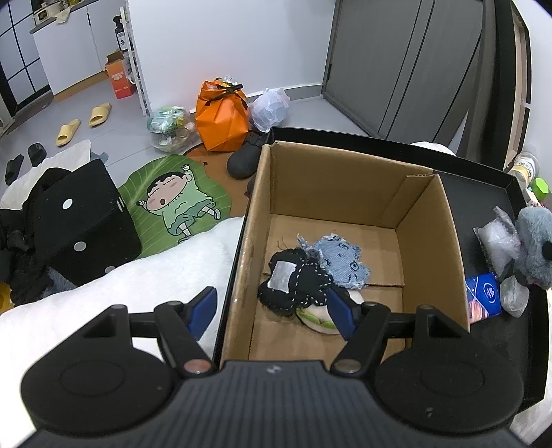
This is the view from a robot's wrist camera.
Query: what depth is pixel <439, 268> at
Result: 17.1 cm.
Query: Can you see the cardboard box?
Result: Yes.
